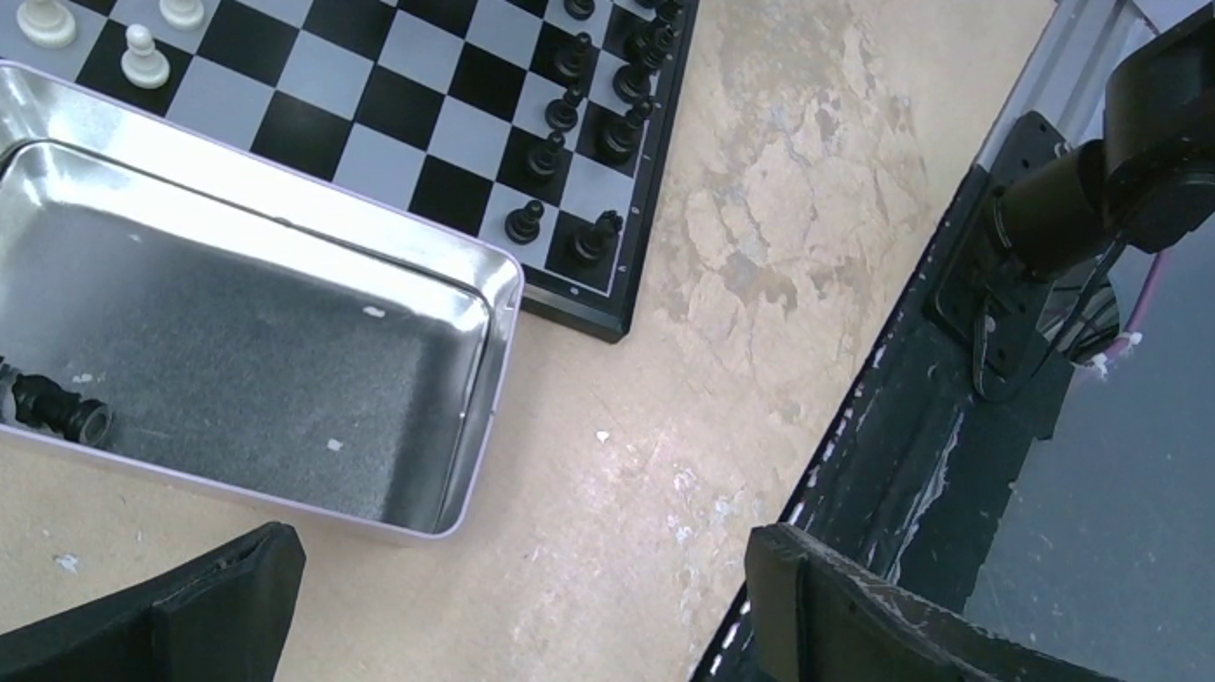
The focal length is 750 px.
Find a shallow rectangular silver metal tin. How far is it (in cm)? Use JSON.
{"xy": [241, 355], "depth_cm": 28.9}
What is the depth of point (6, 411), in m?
0.253
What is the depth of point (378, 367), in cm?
30.8
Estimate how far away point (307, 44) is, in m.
0.312
